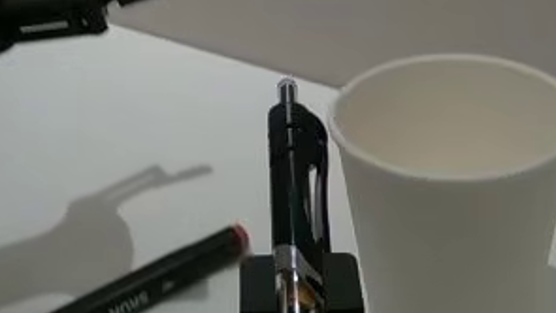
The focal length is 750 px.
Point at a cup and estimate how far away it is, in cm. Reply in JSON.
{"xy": [455, 142], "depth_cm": 31.6}
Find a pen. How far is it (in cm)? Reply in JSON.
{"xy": [127, 296], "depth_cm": 34.2}
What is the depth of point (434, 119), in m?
0.313
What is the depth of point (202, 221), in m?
0.407
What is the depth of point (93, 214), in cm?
42.2
